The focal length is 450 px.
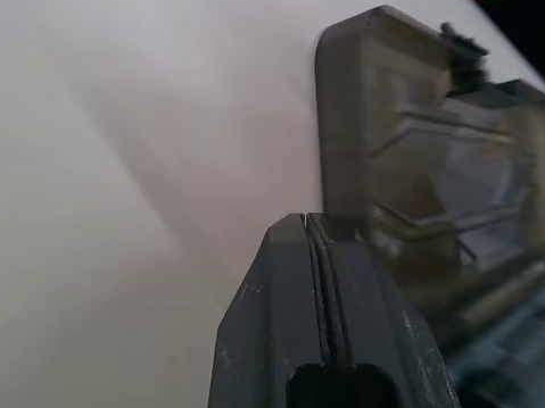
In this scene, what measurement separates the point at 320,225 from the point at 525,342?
76 mm

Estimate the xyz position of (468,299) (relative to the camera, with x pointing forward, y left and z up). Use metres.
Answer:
(0.123, -0.053, -0.026)

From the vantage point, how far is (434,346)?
0.067 metres

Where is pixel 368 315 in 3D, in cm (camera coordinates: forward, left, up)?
(6.5, -1.4, -1.6)

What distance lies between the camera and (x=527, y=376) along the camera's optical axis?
0.114 meters

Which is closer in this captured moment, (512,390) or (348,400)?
(348,400)

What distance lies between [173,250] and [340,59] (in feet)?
0.202

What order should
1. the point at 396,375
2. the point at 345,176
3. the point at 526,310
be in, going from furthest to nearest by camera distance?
the point at 526,310
the point at 345,176
the point at 396,375

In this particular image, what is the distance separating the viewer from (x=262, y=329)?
65 millimetres

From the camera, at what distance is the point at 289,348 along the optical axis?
6.0 centimetres

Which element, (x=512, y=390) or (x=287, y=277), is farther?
(x=512, y=390)

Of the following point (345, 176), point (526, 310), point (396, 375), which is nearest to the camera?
point (396, 375)

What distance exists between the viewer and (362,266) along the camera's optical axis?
0.243ft

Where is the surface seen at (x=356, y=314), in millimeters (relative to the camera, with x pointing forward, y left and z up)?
(65, -12, -16)

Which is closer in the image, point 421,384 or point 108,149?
point 421,384

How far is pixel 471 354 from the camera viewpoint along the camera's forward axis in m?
0.109

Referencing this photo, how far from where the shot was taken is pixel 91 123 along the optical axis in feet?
0.384

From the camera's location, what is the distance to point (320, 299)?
0.221ft

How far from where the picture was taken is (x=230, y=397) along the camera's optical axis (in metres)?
0.058

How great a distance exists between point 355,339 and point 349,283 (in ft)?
0.034
